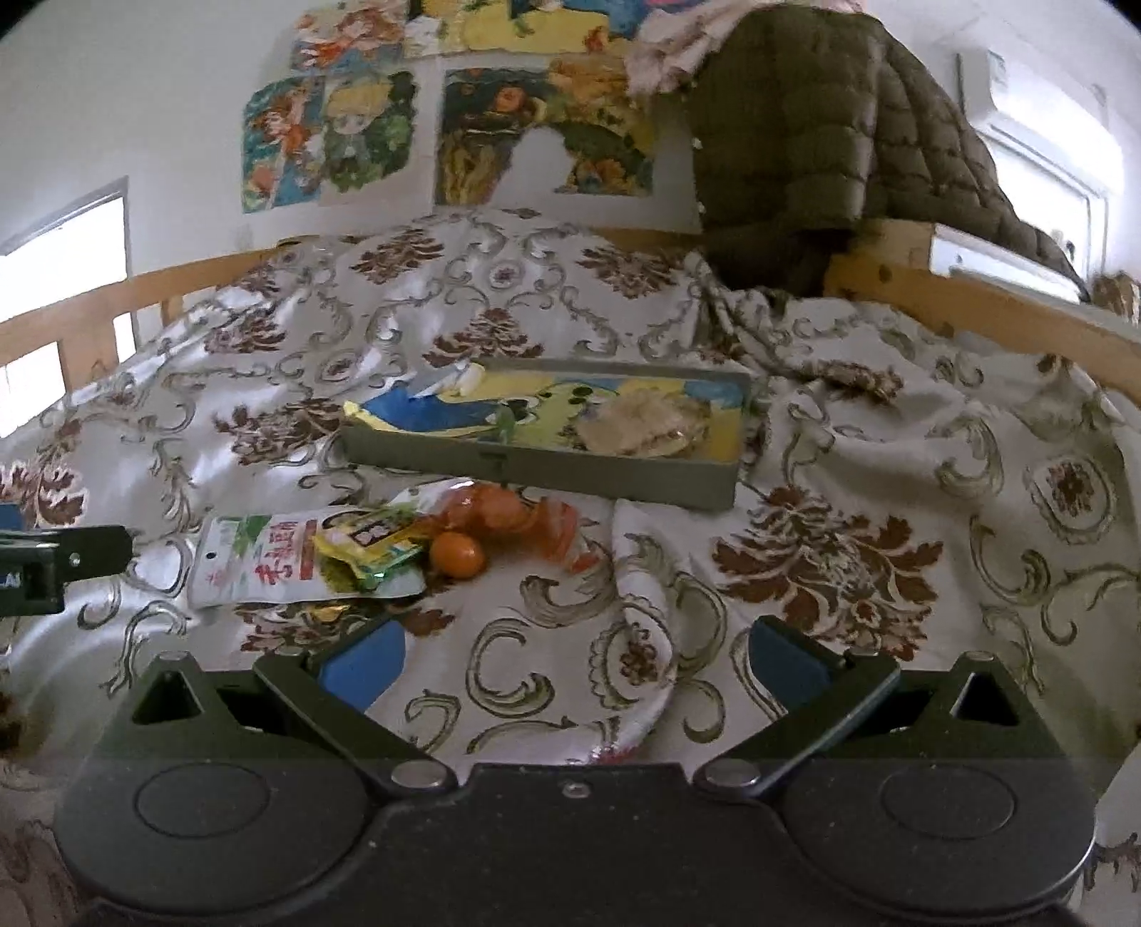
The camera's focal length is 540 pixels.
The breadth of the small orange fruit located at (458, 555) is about 37 mm.
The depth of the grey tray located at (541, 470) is 399 mm.
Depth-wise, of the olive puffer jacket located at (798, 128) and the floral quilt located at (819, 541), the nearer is the floral quilt.
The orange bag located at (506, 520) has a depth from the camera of 331 mm.
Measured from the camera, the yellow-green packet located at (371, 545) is 308 mm away.
